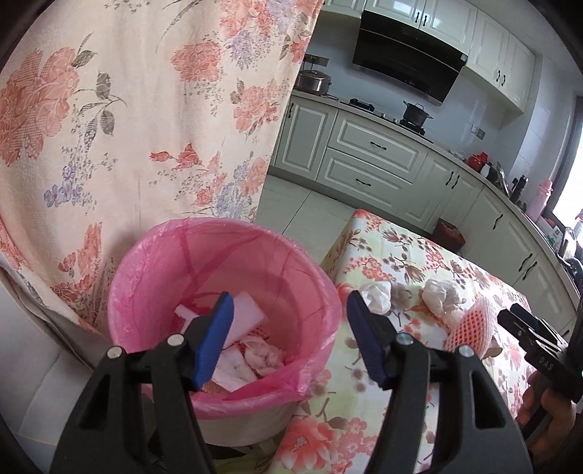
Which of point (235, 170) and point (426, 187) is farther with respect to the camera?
point (426, 187)

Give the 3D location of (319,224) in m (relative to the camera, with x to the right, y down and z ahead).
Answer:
(0.205, -0.110, 1.569)

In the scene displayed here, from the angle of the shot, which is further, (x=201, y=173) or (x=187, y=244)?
(x=201, y=173)

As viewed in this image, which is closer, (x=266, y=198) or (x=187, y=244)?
(x=187, y=244)

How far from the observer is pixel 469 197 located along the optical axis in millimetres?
1389

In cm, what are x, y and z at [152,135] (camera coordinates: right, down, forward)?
(-18.4, -14.1, 23.5)

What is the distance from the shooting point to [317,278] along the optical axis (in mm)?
255

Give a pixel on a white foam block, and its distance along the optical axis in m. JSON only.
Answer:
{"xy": [248, 313], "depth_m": 0.319}

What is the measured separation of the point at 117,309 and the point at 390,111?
2.274 meters

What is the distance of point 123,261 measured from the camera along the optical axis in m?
0.200

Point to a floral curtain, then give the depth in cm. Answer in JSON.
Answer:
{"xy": [128, 127], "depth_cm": 19.1}

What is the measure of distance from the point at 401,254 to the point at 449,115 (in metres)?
2.035

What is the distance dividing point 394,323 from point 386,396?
0.413ft

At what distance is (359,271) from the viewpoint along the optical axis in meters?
0.389

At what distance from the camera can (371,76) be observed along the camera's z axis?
1.570 metres

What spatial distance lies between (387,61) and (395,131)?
0.759 meters

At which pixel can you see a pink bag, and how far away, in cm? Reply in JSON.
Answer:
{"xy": [251, 255], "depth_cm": 31.7}

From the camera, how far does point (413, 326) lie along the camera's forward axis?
1.045ft

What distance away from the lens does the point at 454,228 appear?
4.959 ft

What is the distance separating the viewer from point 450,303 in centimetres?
31.7
